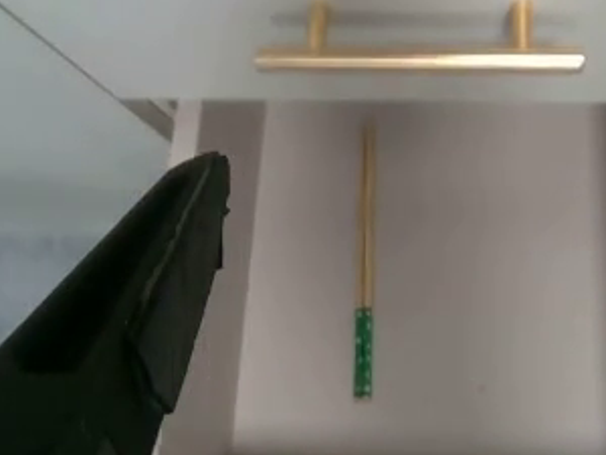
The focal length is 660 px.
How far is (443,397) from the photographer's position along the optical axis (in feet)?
1.759

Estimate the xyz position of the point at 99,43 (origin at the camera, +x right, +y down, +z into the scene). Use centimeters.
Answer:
(-10.9, -10.2, 38.5)

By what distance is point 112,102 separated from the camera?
459 millimetres

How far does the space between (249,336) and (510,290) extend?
224 mm

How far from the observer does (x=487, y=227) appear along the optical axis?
0.560 meters

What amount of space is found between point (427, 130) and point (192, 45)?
26.9 cm

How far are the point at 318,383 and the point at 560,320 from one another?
0.209 metres

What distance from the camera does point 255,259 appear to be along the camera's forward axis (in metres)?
0.598

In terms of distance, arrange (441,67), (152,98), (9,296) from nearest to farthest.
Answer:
(441,67)
(152,98)
(9,296)

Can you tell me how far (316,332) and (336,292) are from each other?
0.125 feet

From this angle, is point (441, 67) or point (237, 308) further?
point (237, 308)

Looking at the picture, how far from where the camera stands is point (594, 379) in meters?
0.505

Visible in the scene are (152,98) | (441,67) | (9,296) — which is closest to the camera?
(441,67)

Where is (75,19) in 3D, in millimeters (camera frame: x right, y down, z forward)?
(-114, -107, 361)

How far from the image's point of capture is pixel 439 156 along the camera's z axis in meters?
0.580

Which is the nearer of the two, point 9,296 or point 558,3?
point 558,3

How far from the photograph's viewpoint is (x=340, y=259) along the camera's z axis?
589mm

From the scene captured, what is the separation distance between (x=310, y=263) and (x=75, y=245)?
0.570 meters

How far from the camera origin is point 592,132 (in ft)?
1.754

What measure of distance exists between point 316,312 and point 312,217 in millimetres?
85

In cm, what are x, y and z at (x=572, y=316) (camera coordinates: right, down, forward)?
(22.4, 7.5, 52.3)

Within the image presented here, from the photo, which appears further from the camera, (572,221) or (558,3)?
(572,221)

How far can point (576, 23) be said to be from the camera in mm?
330
